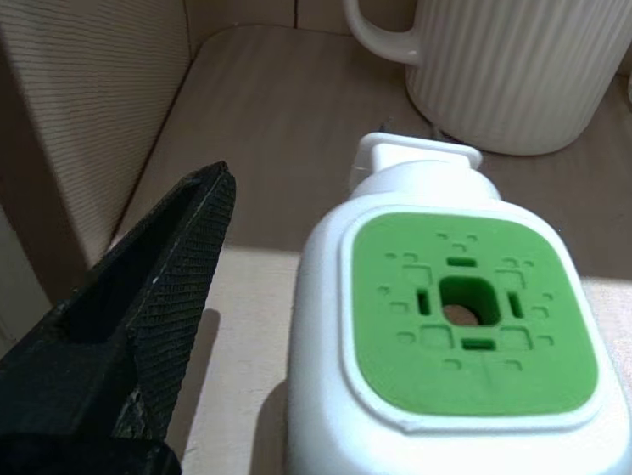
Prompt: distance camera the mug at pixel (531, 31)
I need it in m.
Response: The camera is 0.184 metres from the mug at pixel (531, 31).

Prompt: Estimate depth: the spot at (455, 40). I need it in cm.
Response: Its depth is about 20.2 centimetres.

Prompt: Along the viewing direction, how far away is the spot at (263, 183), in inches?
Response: It's roughly 7.8 inches from the lens.

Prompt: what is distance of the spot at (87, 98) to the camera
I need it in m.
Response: 0.153 metres or so.

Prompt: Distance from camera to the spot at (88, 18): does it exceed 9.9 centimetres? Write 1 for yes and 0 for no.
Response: 1

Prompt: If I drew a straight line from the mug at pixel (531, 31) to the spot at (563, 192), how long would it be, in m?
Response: That's roughly 0.065 metres.

